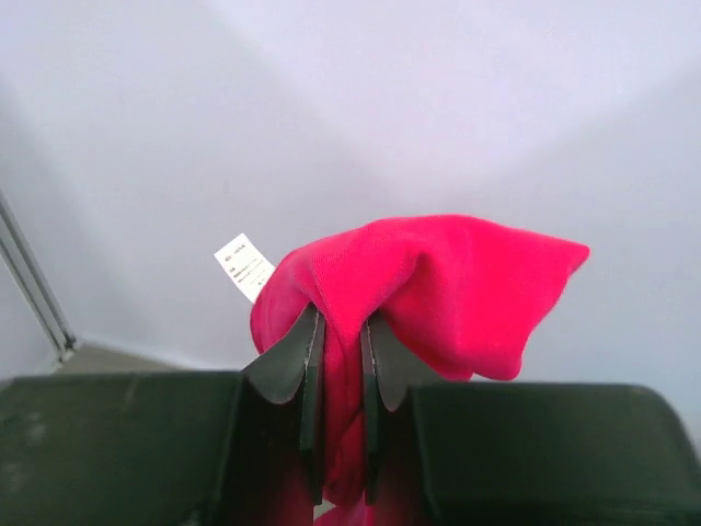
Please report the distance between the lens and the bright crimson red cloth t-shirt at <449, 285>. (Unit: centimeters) 14.1 centimeters
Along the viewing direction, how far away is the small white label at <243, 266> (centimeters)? 62.3 centimeters
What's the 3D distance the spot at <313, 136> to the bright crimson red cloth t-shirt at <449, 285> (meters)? 0.381 meters
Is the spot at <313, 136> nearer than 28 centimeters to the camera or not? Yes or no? no
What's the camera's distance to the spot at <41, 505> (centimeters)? 2.9 centimeters
